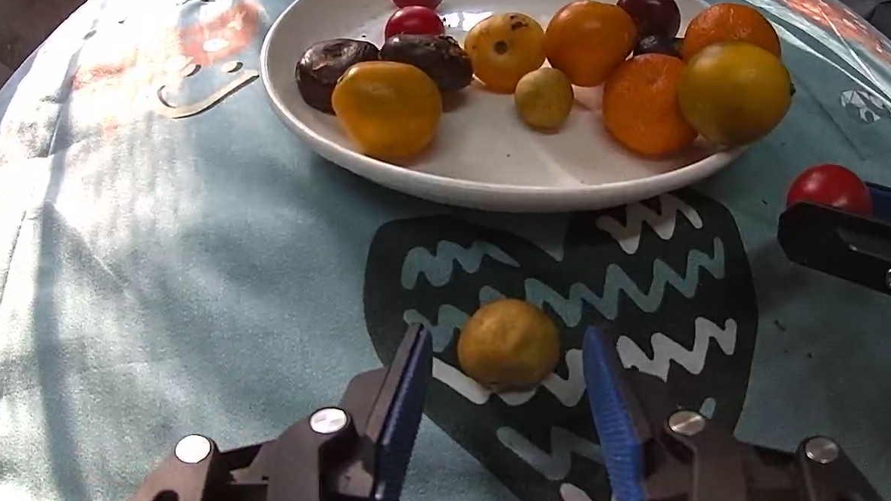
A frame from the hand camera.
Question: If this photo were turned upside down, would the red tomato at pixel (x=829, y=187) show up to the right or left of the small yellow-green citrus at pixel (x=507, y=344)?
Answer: left

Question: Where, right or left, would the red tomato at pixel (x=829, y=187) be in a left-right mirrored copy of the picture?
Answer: left

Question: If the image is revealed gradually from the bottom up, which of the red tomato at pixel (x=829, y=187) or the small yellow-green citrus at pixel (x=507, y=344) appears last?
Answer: the red tomato

